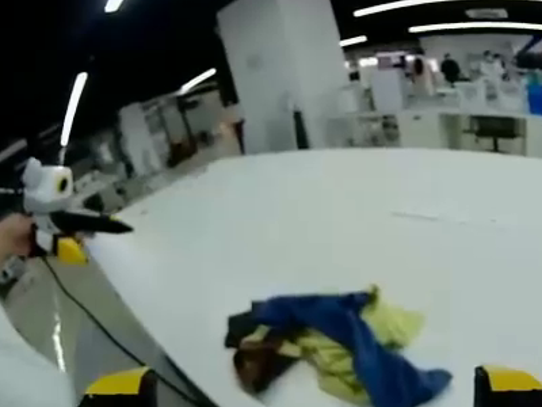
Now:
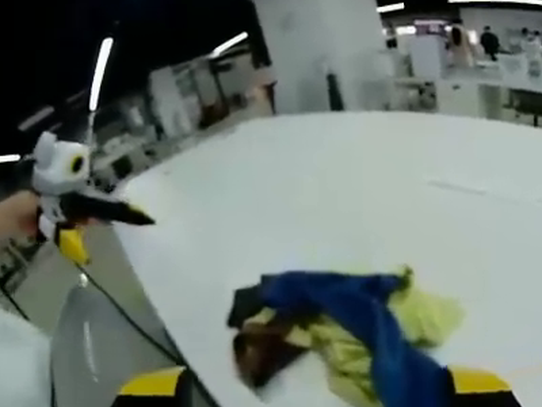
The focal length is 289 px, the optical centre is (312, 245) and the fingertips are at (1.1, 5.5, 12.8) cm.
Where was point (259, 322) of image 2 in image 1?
[255, 339]
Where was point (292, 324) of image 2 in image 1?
[283, 339]
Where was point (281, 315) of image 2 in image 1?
[273, 332]
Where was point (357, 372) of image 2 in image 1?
[341, 370]
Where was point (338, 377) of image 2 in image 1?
[326, 377]
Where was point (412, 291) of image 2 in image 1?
[380, 304]
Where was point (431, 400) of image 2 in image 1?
[405, 388]
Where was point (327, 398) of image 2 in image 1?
[318, 395]
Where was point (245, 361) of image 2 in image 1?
[245, 374]
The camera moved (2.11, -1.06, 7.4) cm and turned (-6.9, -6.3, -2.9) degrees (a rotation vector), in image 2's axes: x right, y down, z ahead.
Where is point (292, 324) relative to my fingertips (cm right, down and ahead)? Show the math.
In image 1: (283, 339)
Lens distortion: too large to triangulate
Depth ≈ 34.0 cm
Right of the camera ≈ -2.4 cm
Down from the camera ≈ 9.5 cm
Offset = (right, down, depth) - fingertips = (-2.4, 9.5, 34.0) - (1.1, 5.5, 12.8) = (-3.5, 4.0, 21.2) cm
Would closing now pinch that exact spot? no
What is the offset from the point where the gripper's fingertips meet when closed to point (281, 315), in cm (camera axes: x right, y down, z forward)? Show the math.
In image 1: (273, 332)
Lens distortion: too large to triangulate
Depth ≈ 34.1 cm
Right of the camera ≈ -3.8 cm
Down from the camera ≈ 8.5 cm
Offset = (right, down, depth) - fingertips = (-3.8, 8.5, 34.1) - (1.1, 5.5, 12.8) = (-4.9, 3.0, 21.3) cm
Would closing now pinch that exact spot? no
